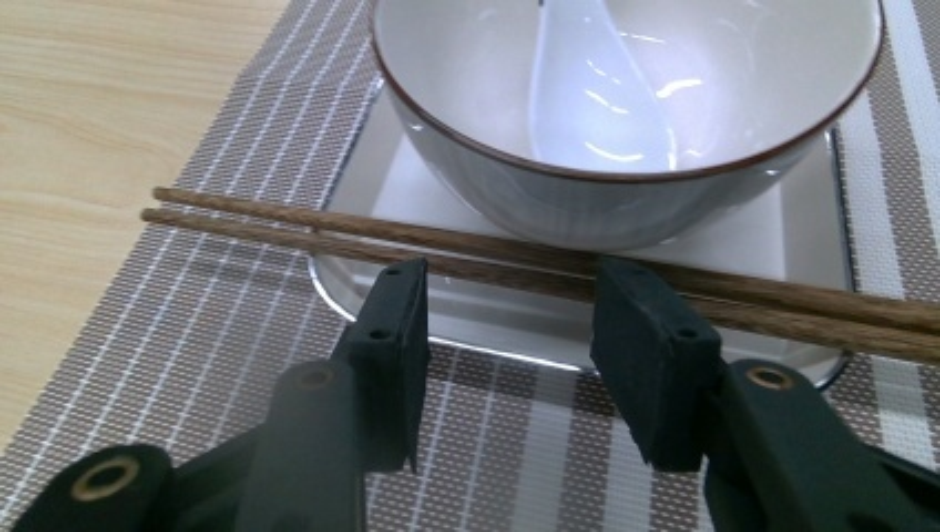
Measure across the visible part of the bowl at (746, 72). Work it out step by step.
Real span: about 8.5 cm
Edge pixels: (404, 125), (830, 125)
Span in pixels = 830 - 404 = 426 px
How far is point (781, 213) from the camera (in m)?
0.155
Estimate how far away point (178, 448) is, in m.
0.139
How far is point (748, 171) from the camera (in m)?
0.089
